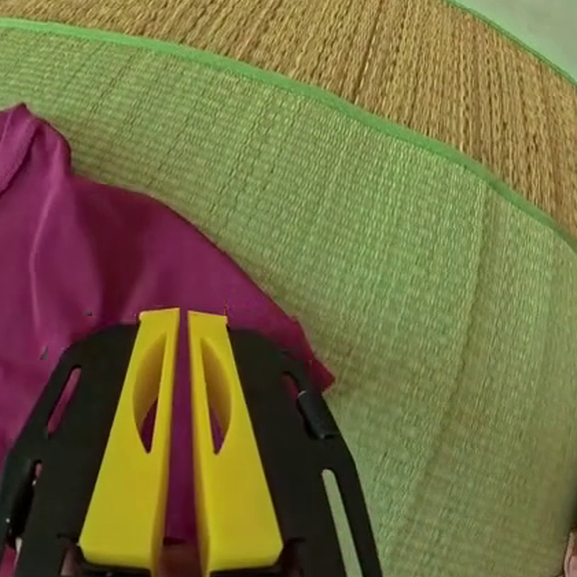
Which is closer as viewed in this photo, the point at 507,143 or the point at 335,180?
the point at 335,180

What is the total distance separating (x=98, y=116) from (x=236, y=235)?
0.533 ft

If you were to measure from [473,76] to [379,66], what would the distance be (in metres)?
0.126

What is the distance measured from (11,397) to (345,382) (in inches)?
8.89

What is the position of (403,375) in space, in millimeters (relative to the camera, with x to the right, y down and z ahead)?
(82, 58, 265)

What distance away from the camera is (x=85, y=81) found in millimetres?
292

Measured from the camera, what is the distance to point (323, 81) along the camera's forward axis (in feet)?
1.115

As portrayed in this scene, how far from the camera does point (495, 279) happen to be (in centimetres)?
31.3

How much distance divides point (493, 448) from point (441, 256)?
152 millimetres

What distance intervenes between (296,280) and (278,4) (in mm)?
315

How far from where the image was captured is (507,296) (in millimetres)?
314

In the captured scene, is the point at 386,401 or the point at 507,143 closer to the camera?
the point at 386,401

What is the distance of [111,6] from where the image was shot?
330mm

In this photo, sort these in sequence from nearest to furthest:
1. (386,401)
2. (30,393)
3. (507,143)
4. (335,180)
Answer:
1. (30,393)
2. (386,401)
3. (335,180)
4. (507,143)

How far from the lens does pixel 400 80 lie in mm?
364

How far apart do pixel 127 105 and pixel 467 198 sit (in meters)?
0.301

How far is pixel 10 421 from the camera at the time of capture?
0.640ft

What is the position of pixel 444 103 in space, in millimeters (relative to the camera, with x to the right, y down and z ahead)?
(165, -185, 365)

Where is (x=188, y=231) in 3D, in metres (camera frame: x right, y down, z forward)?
(-0.066, -0.039, 0.255)

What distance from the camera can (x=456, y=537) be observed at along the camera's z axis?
0.797ft

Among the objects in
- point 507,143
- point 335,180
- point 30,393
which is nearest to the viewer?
point 30,393

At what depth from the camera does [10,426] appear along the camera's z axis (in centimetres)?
19.4

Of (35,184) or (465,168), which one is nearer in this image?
(35,184)
